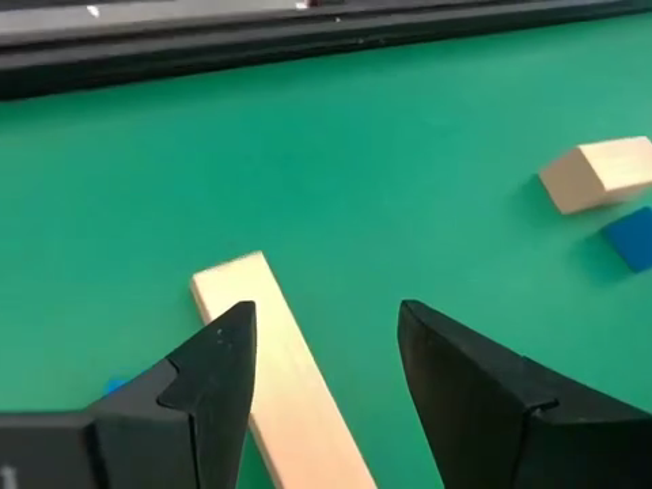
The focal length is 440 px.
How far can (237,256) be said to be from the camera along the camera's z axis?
18.6cm

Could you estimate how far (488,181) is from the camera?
0.852 ft

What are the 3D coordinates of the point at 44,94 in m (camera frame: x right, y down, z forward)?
(-0.127, -0.068, 0.186)

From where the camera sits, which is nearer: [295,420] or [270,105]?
[295,420]

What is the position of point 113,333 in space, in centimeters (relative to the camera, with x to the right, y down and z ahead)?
(-7.8, 3.3, 15.5)

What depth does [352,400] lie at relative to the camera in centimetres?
17.7

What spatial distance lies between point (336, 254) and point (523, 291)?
10.2 cm

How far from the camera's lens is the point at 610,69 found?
0.360m

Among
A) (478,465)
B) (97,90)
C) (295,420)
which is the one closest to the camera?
(478,465)

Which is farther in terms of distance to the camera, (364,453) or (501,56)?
(501,56)

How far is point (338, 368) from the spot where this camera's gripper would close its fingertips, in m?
0.077

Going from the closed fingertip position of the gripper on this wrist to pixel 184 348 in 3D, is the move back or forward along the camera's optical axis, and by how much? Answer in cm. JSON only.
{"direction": "back", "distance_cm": 3.4}

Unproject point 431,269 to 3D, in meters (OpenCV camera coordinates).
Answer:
(0.050, 0.012, 0.218)

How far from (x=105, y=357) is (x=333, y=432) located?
0.087 metres

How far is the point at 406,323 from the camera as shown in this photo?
100 millimetres

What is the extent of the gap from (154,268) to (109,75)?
9.8 cm

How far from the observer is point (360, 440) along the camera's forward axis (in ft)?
0.560

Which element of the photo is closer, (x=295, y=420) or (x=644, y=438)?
(x=644, y=438)

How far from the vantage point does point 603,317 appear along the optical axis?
0.801 feet

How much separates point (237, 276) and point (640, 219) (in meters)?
0.224

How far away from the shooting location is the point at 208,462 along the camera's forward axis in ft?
0.211

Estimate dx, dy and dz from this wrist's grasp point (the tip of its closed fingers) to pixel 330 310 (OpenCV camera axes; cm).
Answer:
(0.2, 0.8, 8.1)

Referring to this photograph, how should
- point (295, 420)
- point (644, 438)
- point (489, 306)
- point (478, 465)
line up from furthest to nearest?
point (489, 306) > point (295, 420) > point (478, 465) > point (644, 438)

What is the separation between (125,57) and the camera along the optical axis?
0.637ft

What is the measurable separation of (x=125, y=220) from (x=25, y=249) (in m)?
0.038

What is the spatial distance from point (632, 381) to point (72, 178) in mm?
281

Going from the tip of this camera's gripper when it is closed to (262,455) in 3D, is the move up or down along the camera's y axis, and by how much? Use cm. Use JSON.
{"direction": "down", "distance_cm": 5.6}
